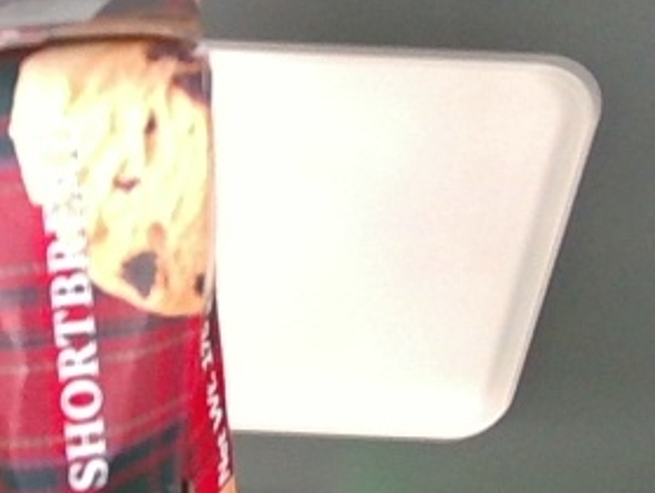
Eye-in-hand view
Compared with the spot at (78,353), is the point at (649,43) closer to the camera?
no
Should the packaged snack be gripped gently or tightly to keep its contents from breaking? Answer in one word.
Gently
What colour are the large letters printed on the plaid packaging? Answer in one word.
White
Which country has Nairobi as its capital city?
Kenya
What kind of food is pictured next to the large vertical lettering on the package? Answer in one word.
Cookie
